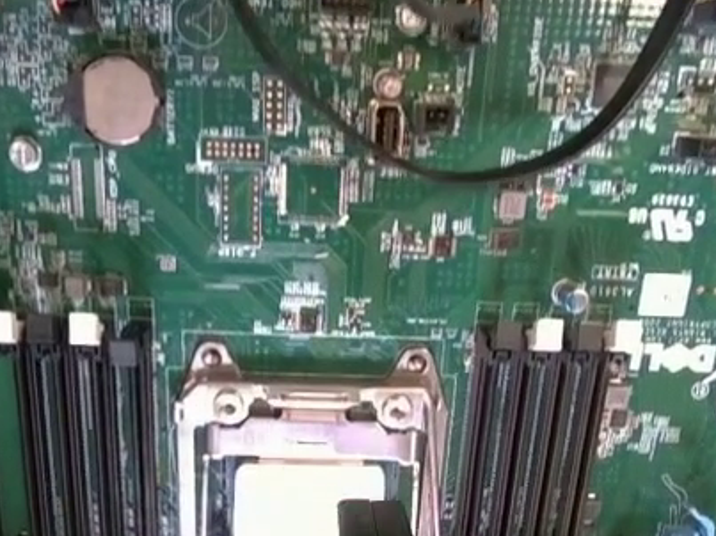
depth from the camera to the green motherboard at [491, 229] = 19 centimeters
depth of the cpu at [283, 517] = 19 centimeters
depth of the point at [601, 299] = 20 centimeters
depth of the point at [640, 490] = 21 centimeters
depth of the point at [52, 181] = 18 centimeters
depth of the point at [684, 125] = 19 centimeters
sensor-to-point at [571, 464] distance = 20 centimeters
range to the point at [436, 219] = 19 centimeters
